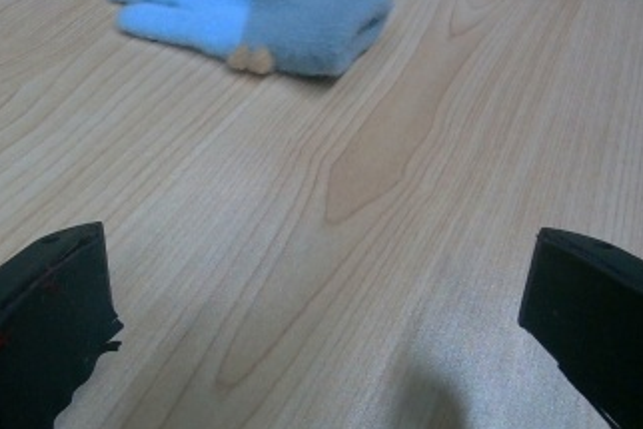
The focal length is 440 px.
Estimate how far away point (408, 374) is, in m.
0.110
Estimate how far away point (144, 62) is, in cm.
18.0
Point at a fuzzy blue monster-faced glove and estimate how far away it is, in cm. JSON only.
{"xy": [292, 30], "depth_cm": 16.9}
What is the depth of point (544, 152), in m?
0.160
